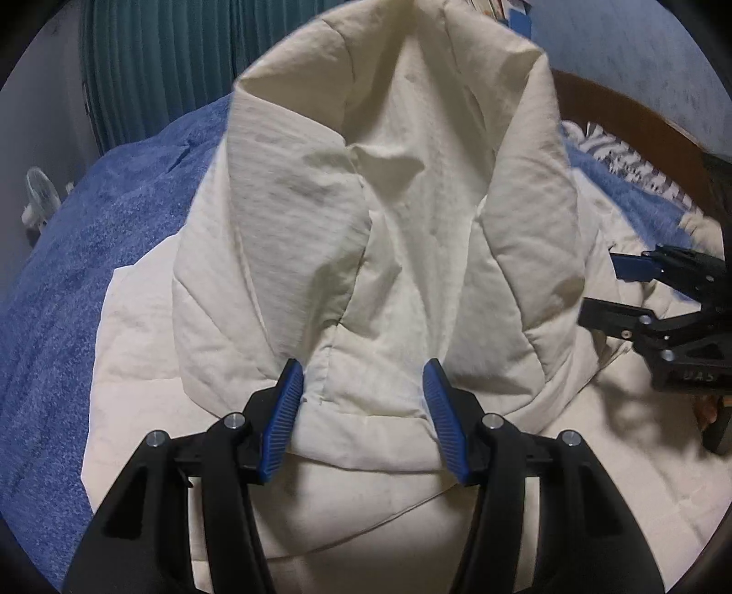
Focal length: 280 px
How much farther into the scene does point x=277, y=256 lie than point x=532, y=453? Tell me briefly.
=> It's 4.4 cm farther away.
From this vantage point, how far off is point x=556, y=358? Tell me briefly.
=> Close to 8.9 cm.
How far is point x=304, y=421 to point x=210, y=362? Tell me briefly.
=> About 4.7 cm.
Work out how far point x=206, y=298 is from point x=556, y=358. Tell me briefly.
=> roughly 14.6 cm
How far does the camera sit from point x=212, y=308? Tell me briefly.
=> I'd say 10.9 cm.
So how far away from us is point x=210, y=362 in this picture? Tell me briefly.
=> Estimated at 10.5 cm.
